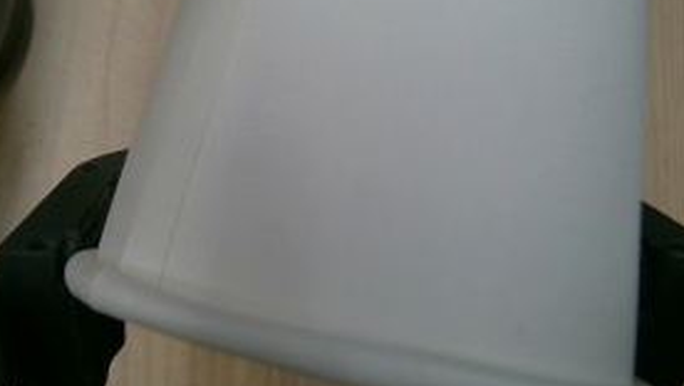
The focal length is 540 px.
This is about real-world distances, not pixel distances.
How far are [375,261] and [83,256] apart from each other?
0.04 m

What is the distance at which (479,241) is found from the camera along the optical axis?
0.06 meters

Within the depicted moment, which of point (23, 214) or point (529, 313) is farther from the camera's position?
point (23, 214)

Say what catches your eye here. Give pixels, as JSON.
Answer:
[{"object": "cup", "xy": [390, 129]}]

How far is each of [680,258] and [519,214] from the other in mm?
27

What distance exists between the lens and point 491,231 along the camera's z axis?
0.207 feet

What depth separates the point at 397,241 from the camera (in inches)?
2.43

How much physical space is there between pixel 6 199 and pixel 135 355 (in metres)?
0.06

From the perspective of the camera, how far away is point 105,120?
16.6cm

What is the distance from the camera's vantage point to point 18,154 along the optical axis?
0.516 feet

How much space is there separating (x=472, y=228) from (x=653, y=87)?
188 millimetres

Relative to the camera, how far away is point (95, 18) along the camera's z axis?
0.17 metres

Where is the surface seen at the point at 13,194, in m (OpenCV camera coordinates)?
(-0.102, 0.001, 0.155)

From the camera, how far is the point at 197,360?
162 mm

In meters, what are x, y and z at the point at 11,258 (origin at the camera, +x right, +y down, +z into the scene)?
(-0.042, 0.008, 0.063)

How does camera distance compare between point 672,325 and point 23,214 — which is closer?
point 672,325

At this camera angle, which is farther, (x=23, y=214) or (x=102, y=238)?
(x=23, y=214)

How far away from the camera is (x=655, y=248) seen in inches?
3.05
